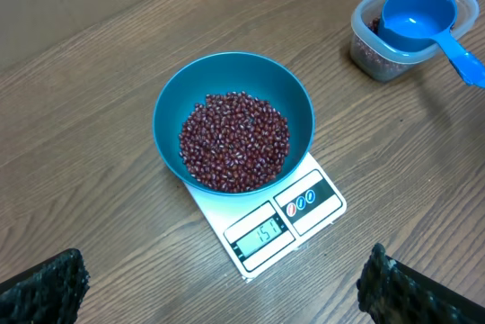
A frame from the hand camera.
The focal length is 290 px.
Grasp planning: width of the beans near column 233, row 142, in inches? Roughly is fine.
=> 5 in.
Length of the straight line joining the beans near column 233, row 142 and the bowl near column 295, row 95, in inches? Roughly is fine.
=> 3 in.
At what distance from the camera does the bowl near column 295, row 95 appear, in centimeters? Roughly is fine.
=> 33 cm.
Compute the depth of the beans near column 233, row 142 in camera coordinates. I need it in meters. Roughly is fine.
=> 0.34 m.
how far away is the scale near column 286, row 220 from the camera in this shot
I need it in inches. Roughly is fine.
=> 14 in.
